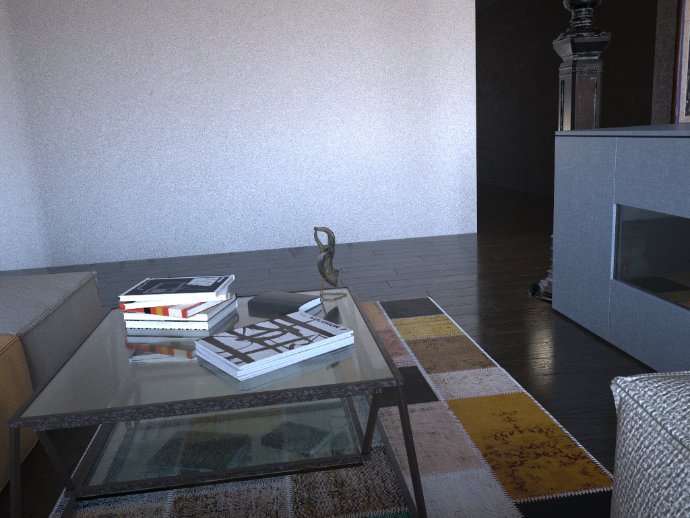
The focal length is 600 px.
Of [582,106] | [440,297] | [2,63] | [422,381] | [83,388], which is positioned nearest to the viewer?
[83,388]

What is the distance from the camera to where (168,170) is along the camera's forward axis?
454cm

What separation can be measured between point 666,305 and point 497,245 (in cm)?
240

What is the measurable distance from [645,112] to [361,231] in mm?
2604

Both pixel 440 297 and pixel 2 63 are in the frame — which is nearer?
pixel 440 297

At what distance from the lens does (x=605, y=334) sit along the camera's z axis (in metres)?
2.41

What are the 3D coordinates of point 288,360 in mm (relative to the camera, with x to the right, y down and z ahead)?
(-125, 214, 1313)

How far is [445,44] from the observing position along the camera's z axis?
4.61 metres

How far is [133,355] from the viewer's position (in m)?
1.43

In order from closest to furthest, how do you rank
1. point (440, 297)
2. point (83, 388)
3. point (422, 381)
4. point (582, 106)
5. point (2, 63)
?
point (83, 388)
point (422, 381)
point (582, 106)
point (440, 297)
point (2, 63)

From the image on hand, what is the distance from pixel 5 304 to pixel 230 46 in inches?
115

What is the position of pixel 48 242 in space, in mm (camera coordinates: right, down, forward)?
(-2253, -155, 4535)

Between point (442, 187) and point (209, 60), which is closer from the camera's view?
point (209, 60)

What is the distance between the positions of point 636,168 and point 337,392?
150 centimetres

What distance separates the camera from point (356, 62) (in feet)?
14.9

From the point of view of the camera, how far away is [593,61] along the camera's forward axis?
111 inches

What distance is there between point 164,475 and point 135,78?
375 centimetres

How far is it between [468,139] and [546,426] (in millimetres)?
3383

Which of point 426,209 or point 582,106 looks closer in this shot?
point 582,106

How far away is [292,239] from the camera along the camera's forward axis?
15.7 ft

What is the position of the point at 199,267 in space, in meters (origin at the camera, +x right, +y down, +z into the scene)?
(-1.04, 0.03, 4.26)

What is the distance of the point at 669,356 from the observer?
6.63 ft

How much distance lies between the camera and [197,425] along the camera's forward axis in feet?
4.95
